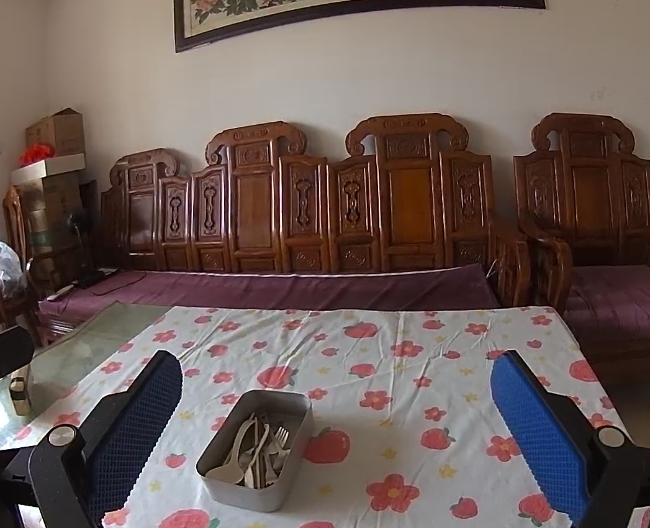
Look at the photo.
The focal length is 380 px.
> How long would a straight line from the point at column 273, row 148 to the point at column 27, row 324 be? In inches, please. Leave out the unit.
64.1
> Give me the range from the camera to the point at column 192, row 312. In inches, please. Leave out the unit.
43.1
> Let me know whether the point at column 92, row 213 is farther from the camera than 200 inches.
No.
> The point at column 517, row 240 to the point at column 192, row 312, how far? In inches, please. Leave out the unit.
38.5
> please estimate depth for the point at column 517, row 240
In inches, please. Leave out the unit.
39.6
